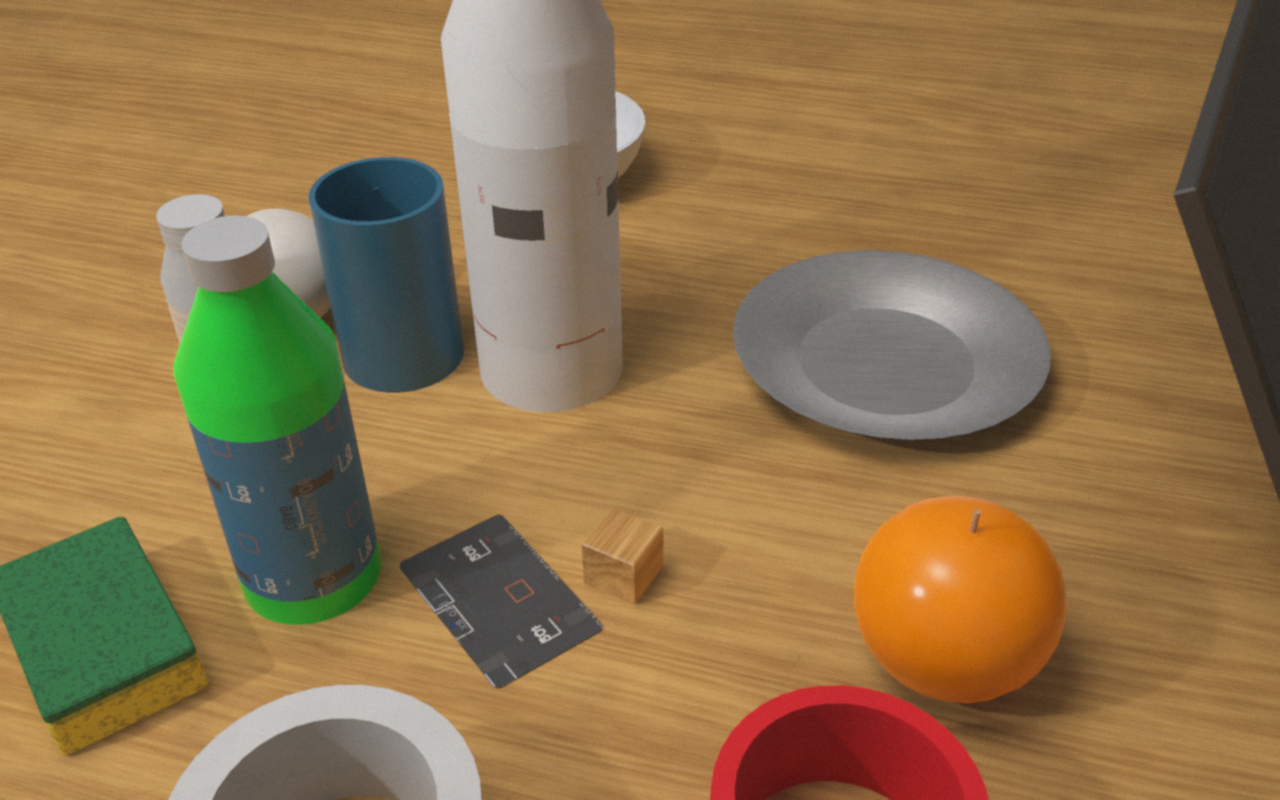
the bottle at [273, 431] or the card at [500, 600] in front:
the bottle
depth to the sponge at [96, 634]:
19.6 in
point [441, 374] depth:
26.0 in
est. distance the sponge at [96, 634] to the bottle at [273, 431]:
4.6 in
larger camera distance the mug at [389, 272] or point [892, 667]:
the mug at [389, 272]
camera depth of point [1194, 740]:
19.2 in
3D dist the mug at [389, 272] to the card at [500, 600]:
6.8 in
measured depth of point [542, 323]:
23.9 in
